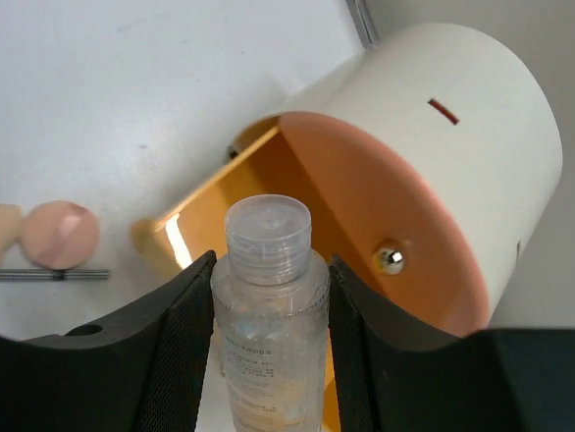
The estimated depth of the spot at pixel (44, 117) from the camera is 33.6 centimetres.
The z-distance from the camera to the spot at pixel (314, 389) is 14.4 centimetres.
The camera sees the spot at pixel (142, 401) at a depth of 6.9 centimetres.
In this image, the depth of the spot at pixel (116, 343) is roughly 6.2 centimetres.
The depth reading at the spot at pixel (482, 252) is 22.2 centimetres.
